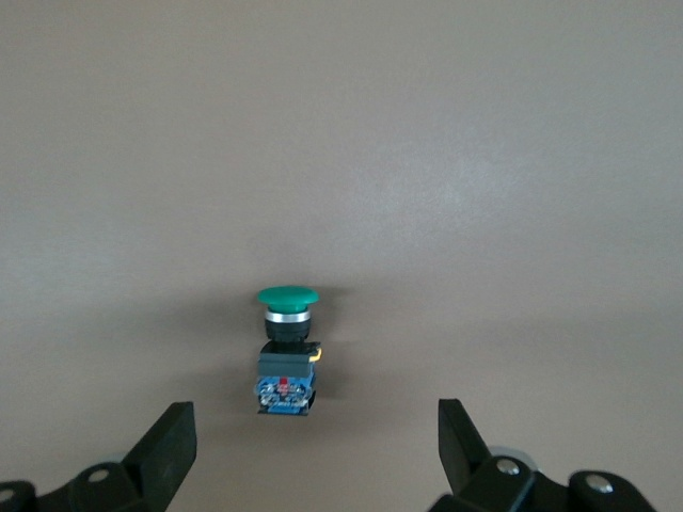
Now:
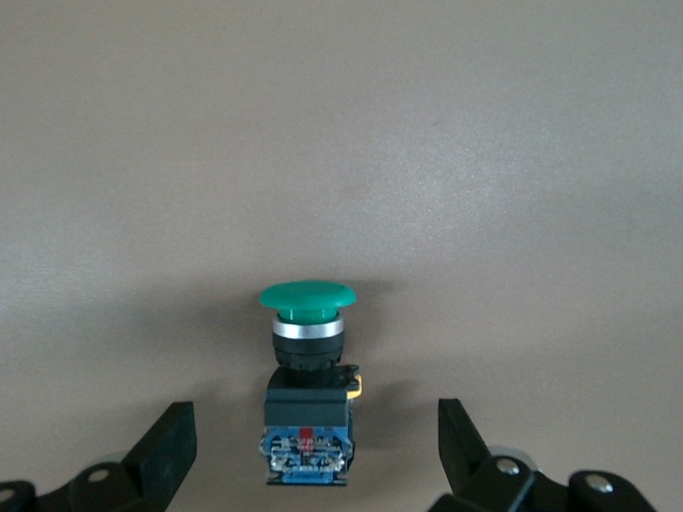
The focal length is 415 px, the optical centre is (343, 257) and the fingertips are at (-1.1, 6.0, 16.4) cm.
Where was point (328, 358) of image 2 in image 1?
[298, 335]
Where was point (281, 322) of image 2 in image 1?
[270, 312]
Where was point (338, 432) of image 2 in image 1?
[303, 381]
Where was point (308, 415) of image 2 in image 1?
[286, 370]
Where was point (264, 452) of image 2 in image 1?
[256, 393]
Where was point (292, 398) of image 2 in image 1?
[276, 359]
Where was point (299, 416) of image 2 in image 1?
[280, 370]
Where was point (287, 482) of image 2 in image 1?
[270, 412]
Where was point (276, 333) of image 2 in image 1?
[267, 318]
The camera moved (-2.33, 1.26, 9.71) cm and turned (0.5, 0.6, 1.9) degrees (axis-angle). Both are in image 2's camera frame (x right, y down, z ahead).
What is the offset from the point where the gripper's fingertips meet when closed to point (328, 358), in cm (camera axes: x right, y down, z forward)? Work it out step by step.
Same point in image 1: (298, 335)
Lens distortion: small
Corrected for the turn = (298, 335) rotated by (-0.5, -0.6, -1.9) degrees = (296, 340)
Disparity in x = 296 - 328 = -32 px
Pixels from centre = 296 - 343 = -47 px
Depth = (focal length · move right - pixels from centre · move ahead) / disparity = (415 · (-2.33) - (-47) · 9.71) / (-32) = (-966.95 - (-456.37)) / (-32) = -510.58 / (-32) = 16.0 cm
Right of the camera = (x - centre x) · depth / focal length = (328 - 343) · 16.0 / 415 = -0.6 cm
Down from the camera = (y - centre y) · depth / focal length = (358 - 257) · 16.0 / 415 = 3.9 cm
From the fingertips = (right, down, depth) - fingertips = (-0.6, 3.9, 16.0) - (-1.1, 6.0, 16.4) = (0.5, -2.1, -0.4) cm
Is that point where the fingertips would close? no
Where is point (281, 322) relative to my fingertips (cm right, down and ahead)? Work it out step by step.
Same point in image 1: (270, 312)
Lens distortion: small
Corrected for the turn = (270, 312) rotated by (-0.5, -0.6, -1.9) degrees = (267, 318)
Disparity in x = 267 - 281 = -14 px
Pixels from centre = 267 - 343 = -76 px
Depth = (focal length · move right - pixels from centre · move ahead) / disparity = (415 · (-2.33) - (-76) · 9.71) / (-14) = (-966.95 - (-737.96)) / (-14) = -228.99 / (-14) = 16.4 cm
Right of the camera = (x - centre x) · depth / focal length = (281 - 343) · 16.4 / 415 = -2.5 cm
Down from the camera = (y - centre y) · depth / focal length = (322 - 257) · 16.4 / 415 = 2.6 cm
From the fingertips = (right, down, depth) - fingertips = (-2.5, 2.6, 16.4) - (-1.1, 6.0, 16.4) = (-1.4, -3.4, 0.0) cm
Is that point where the fingertips would close? no
